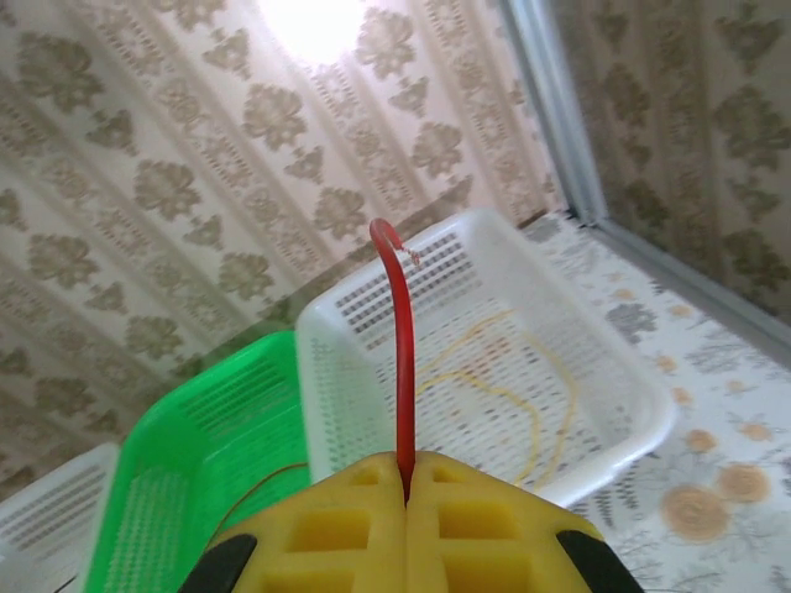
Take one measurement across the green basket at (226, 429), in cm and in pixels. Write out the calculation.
Actual span: about 15.4 cm
Edge pixels: (144, 417), (231, 504)
Apparent span = sqrt((231 - 144)^2 + (504 - 417)^2) = 123 px
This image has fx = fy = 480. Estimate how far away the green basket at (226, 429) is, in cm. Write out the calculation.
Depth = focal length * actual span / apparent span = 480 * 15.4 / 123 = 60.1 cm
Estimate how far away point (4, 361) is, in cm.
56.2
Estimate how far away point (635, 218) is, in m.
0.591
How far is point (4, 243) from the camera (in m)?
0.499
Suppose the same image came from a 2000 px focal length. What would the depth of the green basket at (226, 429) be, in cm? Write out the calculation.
Depth = focal length * actual span / apparent span = 2000 * 15.4 / 123 = 250.4 cm
